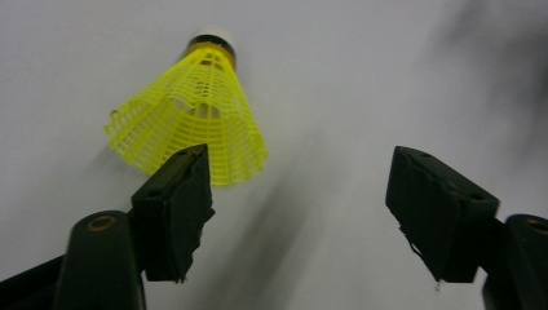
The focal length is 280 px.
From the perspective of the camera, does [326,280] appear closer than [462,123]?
Yes

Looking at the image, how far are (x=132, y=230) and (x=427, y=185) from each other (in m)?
0.079

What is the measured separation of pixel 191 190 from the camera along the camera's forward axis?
0.265ft

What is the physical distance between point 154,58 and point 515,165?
233mm

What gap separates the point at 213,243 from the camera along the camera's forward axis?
136 millimetres

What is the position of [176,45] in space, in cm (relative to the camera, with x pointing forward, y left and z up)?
(16.2, 5.7, 6.3)

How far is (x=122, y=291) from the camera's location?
0.047m

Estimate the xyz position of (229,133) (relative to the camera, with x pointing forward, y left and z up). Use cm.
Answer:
(14.9, 2.4, 1.1)

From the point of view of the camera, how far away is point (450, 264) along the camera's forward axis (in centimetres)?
7.3

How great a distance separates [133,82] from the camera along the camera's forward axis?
0.152 m

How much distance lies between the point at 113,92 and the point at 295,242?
0.407 feet

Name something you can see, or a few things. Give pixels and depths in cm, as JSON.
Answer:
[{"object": "yellow plastic shuttlecock", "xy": [195, 123], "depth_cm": 14.9}]

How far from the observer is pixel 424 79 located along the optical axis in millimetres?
185

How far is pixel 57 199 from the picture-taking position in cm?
13.0

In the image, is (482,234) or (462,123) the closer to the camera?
(482,234)

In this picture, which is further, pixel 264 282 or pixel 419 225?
pixel 264 282

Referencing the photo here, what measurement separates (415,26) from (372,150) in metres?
0.103

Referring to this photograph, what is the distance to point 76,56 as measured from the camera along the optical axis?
15.0 centimetres
